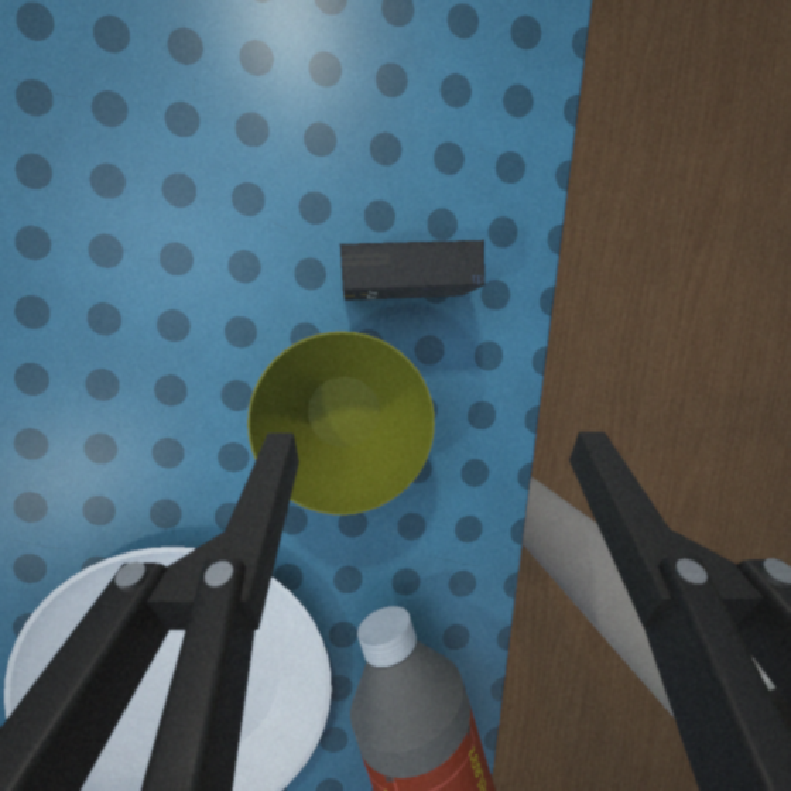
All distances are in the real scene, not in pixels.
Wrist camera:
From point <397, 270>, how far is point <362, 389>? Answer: 2.9 inches
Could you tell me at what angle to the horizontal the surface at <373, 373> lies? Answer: 56°
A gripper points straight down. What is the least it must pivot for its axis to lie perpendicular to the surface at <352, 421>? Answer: 0°
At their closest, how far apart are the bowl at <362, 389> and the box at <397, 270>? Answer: 0.8 inches
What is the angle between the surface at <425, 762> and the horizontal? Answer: 5°
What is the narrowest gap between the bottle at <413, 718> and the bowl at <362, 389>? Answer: 2.8 inches
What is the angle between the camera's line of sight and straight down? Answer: 9°
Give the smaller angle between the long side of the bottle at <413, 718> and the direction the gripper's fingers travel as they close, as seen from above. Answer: 74°
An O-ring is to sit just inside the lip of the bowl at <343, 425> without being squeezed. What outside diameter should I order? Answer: 3.5 inches
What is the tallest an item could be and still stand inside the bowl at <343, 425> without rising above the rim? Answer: 1.6 inches
